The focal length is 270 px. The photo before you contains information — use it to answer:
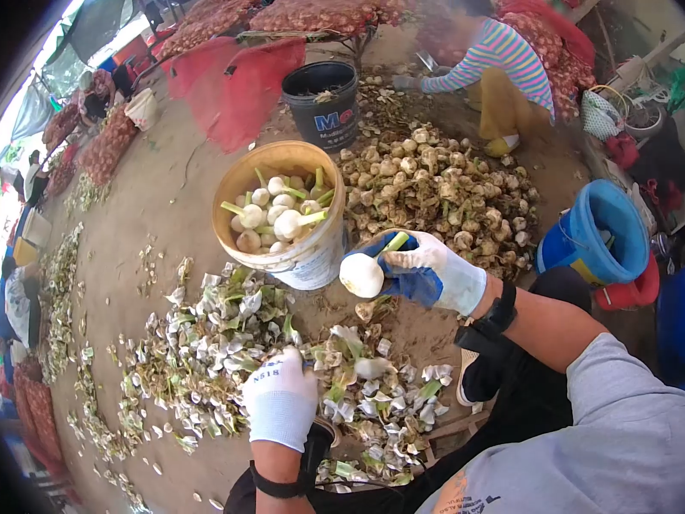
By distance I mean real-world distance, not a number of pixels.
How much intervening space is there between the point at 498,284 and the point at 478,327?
0.063 meters

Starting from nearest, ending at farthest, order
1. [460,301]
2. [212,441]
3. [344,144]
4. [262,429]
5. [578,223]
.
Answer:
[262,429]
[460,301]
[578,223]
[212,441]
[344,144]

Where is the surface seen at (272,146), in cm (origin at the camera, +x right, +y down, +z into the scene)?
(-18.9, -29.1, 64.2)

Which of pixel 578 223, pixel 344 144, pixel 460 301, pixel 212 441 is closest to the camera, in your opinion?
pixel 460 301

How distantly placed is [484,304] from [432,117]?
1161 millimetres

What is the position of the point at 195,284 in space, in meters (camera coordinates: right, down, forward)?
(-0.612, 0.109, 0.971)

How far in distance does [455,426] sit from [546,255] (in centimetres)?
66.6

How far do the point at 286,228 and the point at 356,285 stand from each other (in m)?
0.296

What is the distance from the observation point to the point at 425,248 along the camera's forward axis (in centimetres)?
31.4

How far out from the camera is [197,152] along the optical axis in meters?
1.259

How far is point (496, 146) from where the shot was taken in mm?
995

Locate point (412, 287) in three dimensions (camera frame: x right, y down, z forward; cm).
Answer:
(9.4, 4.1, 35.0)

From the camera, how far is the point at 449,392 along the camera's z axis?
0.704 metres

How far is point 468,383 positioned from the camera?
23.13 inches

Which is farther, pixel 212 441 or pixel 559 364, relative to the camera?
pixel 212 441

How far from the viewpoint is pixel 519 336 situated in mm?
279

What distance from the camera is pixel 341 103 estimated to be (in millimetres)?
840

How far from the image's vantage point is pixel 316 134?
977mm

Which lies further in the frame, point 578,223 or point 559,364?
point 578,223

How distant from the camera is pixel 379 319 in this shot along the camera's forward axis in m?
0.800

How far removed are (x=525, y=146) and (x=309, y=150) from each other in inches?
41.99

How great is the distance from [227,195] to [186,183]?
2.646 feet
